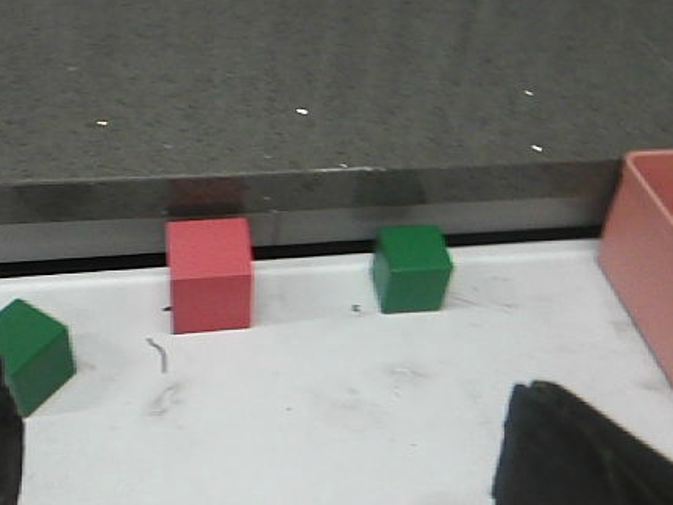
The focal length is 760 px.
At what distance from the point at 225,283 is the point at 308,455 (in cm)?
12.9

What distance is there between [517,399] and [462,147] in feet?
1.665

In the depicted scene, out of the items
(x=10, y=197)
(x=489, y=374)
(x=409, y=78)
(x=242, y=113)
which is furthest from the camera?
(x=409, y=78)

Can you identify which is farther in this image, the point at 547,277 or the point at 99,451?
the point at 547,277

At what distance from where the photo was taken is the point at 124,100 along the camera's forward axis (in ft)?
1.987

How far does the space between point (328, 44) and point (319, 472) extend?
0.386m

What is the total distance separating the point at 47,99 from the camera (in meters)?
0.596

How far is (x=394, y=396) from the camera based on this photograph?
0.544 meters

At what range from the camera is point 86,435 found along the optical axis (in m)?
0.495

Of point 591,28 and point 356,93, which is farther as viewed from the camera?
point 591,28

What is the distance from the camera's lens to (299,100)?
0.629 metres

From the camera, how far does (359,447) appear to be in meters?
0.512

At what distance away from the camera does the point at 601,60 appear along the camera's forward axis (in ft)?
2.358

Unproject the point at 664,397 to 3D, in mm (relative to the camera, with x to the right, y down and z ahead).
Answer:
(231, 103, 568)

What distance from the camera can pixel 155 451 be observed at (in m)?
0.493

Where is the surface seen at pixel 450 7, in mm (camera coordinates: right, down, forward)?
(112, -242, 770)

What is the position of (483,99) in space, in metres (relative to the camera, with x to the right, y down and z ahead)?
(0.122, -0.128, 0.653)

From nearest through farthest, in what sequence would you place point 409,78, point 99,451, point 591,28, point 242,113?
point 99,451
point 242,113
point 409,78
point 591,28

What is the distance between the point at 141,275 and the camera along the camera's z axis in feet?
1.968

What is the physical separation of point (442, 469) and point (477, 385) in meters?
0.076

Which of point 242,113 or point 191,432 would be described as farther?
point 242,113

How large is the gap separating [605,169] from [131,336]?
1.263ft

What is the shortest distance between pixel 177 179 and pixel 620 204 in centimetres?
34.1
